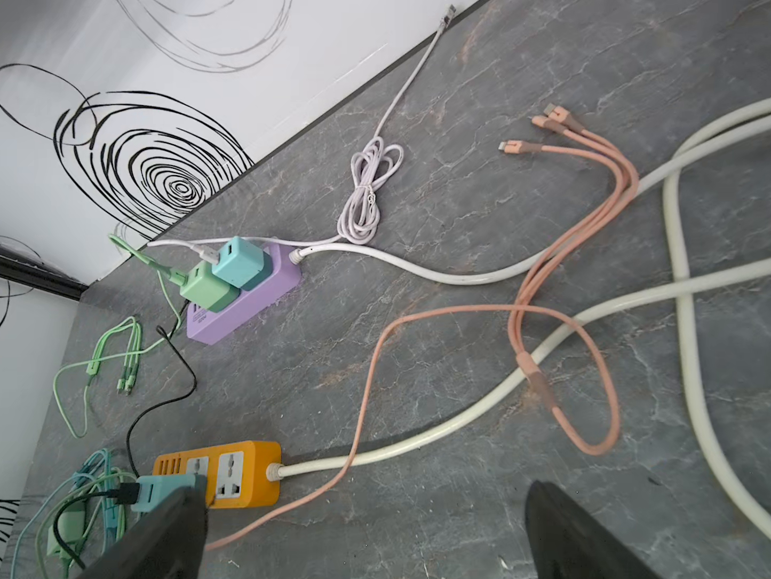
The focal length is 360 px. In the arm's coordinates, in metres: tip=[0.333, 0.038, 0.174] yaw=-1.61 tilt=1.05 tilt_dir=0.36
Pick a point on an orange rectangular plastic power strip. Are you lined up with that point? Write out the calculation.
Orange rectangular plastic power strip: at (260, 491)
Going straight down, the gripper lands at: (511, 493)
Offset right in the picture ≈ -0.198 m
Offset up in the picture ≈ 0.001 m
Picture right, in the arm's axes = (cos(yaw), sin(yaw)) = (cos(-1.61), sin(-1.61)) = (-0.039, -0.999)
Picture up, in the arm's axes = (-sin(yaw), cos(yaw)) = (0.999, -0.039)
Move = offset right × picture right + offset up × picture up = -0.198 × (-0.039, -0.999) + 0.001 × (0.999, -0.039) = (0.009, 0.198) m
Goal = tip + move = (0.333, 0.038) + (0.009, 0.198) = (0.342, 0.236) m
Length of the move = √(0.009² + 0.198²) = 0.198 m
Lined up (within 0.02 m)? 0.198 ≥ 0.02, so no
